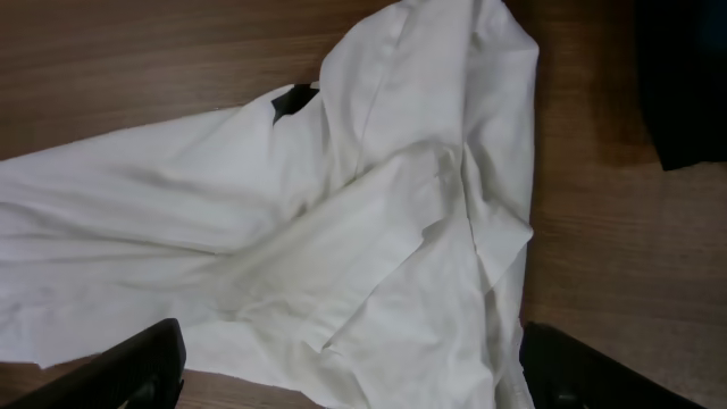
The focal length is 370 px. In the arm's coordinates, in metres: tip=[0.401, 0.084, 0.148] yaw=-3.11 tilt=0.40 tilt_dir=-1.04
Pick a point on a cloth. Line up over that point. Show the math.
Cloth: at (376, 227)
Where the gripper would land: (404, 242)
Offset right in the picture ≈ -0.018 m
Offset up in the picture ≈ 0.009 m
Picture right, in the arm's axes = (cos(yaw), sin(yaw)) = (cos(-3.11), sin(-3.11)) = (-1.000, -0.032)
Picture up, in the arm's axes = (-sin(yaw), cos(yaw)) = (0.032, -1.000)
Move = offset right · picture right + offset up · picture up = -0.018 · (-1.000, -0.032) + 0.009 · (0.032, -1.000) = (0.018, -0.008) m
Target = tip + move = (0.401, 0.084) + (0.018, -0.008) = (0.419, 0.076) m
Distance to move = √(0.018² + (-0.008)²) = 0.01970 m
Already lined up (within 0.02 m)? 0.01970 < 0.02, so yes
